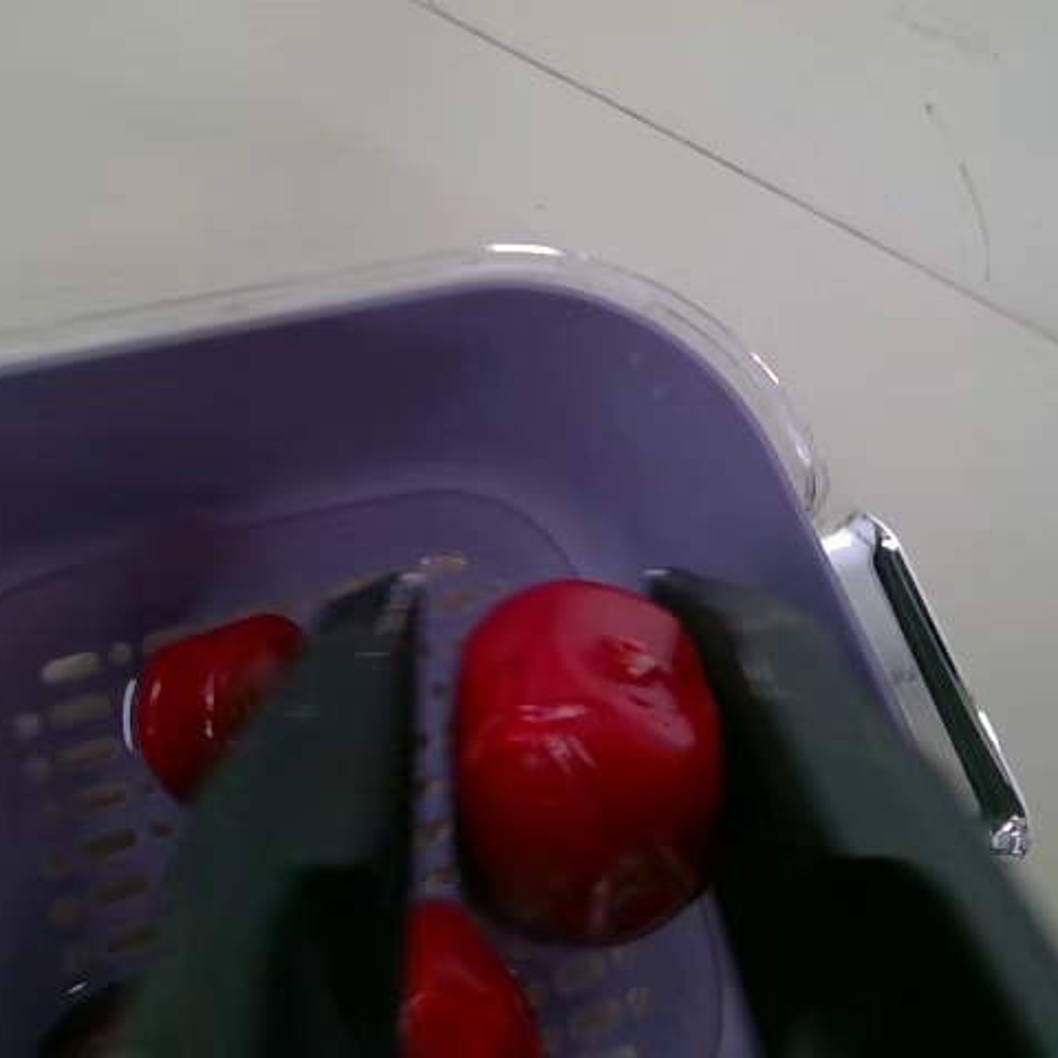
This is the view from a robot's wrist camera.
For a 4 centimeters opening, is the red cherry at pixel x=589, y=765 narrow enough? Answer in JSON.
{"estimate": true}
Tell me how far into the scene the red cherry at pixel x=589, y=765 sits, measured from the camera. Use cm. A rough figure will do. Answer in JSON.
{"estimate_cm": 7}
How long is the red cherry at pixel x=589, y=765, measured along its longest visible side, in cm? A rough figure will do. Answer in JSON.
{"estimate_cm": 3}
